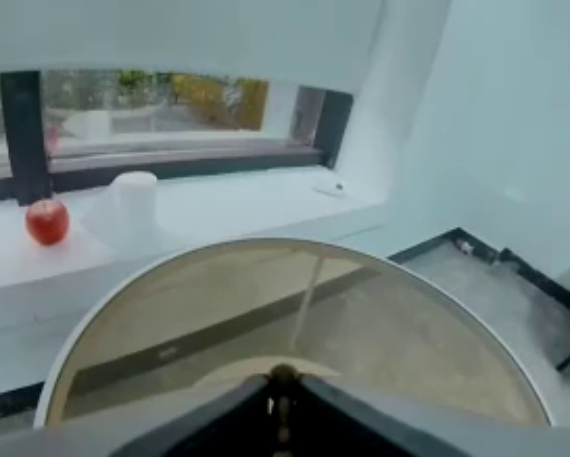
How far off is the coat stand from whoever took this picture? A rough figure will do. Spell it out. Not visible
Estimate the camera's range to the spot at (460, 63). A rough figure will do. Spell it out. Eight hundred forty-seven millimetres
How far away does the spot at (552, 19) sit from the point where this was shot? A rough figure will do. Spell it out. One thousand one hundred fifteen millimetres
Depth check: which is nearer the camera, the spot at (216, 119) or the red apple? The red apple
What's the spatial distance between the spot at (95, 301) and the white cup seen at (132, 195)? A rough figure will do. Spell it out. Two hundred eight millimetres
